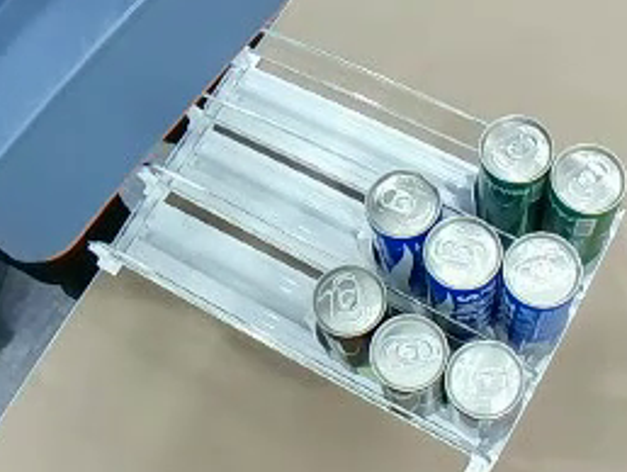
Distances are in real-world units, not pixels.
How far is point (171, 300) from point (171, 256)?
0.039m

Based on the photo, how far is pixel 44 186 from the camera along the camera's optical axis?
466mm

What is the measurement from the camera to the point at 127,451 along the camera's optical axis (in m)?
0.698

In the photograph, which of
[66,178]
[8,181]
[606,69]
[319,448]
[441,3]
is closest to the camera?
[8,181]

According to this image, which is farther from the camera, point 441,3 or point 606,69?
point 441,3

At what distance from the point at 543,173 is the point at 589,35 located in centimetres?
25.9

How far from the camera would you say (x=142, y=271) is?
2.443 ft

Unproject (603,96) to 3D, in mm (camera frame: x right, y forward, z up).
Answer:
(258, 745, 126)

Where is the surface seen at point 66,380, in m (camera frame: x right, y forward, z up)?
(-0.214, 0.730, -0.124)

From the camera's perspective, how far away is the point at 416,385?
559 mm

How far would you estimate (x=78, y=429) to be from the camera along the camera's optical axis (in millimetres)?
712

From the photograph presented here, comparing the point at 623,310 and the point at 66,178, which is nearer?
the point at 66,178

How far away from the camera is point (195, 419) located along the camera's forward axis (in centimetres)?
69.9

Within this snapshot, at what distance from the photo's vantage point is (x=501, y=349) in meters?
0.554

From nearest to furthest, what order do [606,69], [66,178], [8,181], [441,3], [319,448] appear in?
[8,181] → [66,178] → [319,448] → [606,69] → [441,3]

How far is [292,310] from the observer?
71.7 centimetres

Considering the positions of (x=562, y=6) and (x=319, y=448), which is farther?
(x=562, y=6)

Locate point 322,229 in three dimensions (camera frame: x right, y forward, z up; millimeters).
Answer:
(7, 736, 5)

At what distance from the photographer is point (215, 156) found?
2.553ft

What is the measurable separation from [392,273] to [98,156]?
240 mm

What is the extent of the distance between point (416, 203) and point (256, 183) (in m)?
0.214

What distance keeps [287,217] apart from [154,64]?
0.287 meters

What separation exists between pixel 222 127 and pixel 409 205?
0.865ft
